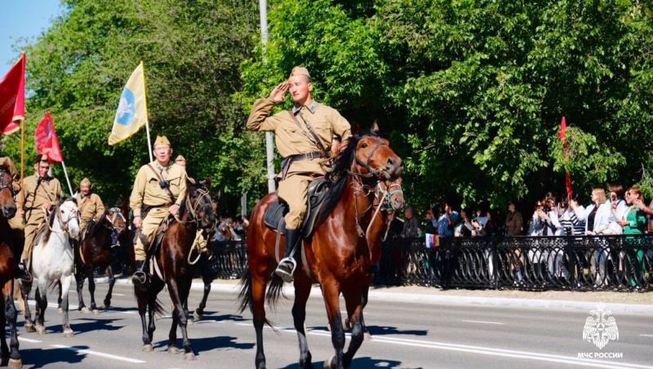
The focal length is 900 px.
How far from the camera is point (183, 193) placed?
12.9m

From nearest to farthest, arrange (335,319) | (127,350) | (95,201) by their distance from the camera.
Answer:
(335,319)
(127,350)
(95,201)

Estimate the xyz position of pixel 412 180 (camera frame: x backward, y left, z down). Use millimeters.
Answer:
(-27078, -2593, -111)

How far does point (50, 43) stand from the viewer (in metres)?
46.4

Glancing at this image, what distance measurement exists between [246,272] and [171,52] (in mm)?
27210

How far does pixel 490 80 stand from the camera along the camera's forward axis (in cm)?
2278

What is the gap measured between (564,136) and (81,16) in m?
33.0

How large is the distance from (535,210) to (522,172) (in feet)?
5.04

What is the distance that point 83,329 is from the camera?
52.5 ft

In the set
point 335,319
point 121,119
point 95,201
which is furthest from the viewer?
point 121,119

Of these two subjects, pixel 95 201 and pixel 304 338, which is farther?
pixel 95 201

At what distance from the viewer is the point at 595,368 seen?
32.0 ft

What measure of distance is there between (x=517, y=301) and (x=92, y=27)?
32706mm

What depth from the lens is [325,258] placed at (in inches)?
343

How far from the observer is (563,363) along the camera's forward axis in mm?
10172

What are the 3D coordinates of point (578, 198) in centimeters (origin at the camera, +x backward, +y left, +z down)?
(-2203, -617, 35)

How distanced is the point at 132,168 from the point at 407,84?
20742 millimetres

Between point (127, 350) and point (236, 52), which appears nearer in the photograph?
point (127, 350)

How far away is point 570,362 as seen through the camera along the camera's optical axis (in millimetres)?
10289

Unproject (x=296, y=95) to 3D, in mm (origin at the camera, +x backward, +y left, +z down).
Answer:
(-9625, 319, -948)

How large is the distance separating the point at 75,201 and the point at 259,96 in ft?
46.9

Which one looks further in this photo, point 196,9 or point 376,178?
point 196,9

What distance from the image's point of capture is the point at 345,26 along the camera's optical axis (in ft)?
82.3
